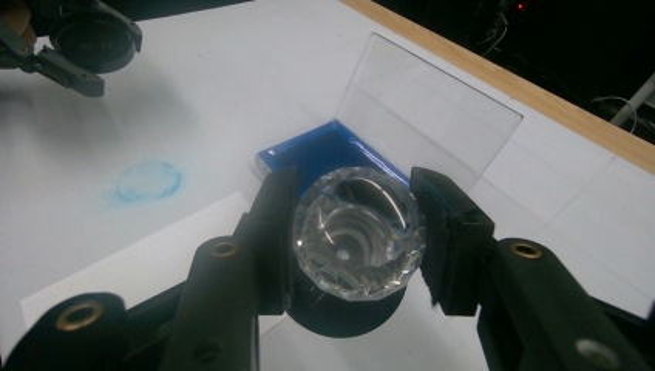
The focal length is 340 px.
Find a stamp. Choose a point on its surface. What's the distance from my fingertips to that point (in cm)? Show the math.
Where the fingertips would meet: at (353, 205), depth ≈ 11.2 cm
Stamp: at (359, 232), depth ≈ 8.8 cm
Ahead = object depth − fingertip depth = 8.8 − 11.2 = -2.4 cm
Right of the fingertips ≈ 0.0 cm
Down from the fingertips ≈ 0.6 cm
Total distance = √(ahead² + right² + down²) = √((-2.4)² + 0.0² + 0.6²) = 2.5 cm
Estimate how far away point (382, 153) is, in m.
0.295
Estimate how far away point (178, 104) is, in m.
0.338
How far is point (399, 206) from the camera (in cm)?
9.0
